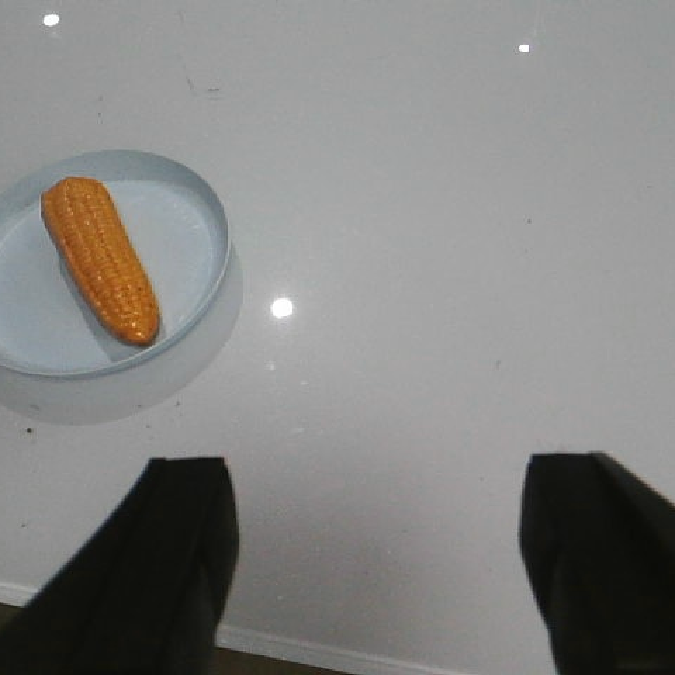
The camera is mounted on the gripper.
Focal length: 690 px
Edge to edge, the corn spans 0.041 metres.
By my estimate, the plate is 0.459 metres from the camera.
